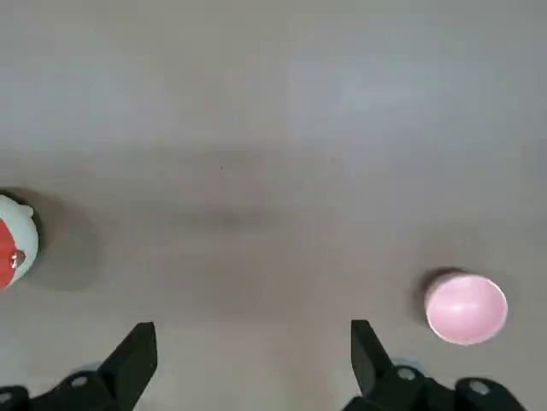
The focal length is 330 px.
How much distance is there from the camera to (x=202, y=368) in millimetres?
653

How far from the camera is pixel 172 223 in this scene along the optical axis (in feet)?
1.919

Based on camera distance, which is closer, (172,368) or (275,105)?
(275,105)

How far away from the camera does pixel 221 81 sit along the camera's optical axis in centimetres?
52.1

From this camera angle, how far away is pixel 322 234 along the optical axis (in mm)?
567

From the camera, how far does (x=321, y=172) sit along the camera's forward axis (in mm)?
542

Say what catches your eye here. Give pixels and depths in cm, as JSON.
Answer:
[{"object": "pink bowl", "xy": [466, 308], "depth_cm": 56.2}]

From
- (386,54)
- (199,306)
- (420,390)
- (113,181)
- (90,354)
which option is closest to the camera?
(420,390)

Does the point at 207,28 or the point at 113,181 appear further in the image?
the point at 113,181

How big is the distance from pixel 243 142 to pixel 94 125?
255 mm

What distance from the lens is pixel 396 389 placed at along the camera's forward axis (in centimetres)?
9.0

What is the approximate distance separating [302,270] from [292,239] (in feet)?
0.195

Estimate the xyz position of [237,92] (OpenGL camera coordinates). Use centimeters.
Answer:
(-5.9, 18.2, -52.3)

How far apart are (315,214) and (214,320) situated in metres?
0.281

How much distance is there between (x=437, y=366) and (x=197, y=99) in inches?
25.09

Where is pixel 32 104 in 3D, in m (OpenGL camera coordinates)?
(-0.409, 0.174, -0.554)

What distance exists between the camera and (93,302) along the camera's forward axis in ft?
2.091

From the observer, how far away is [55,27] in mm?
522
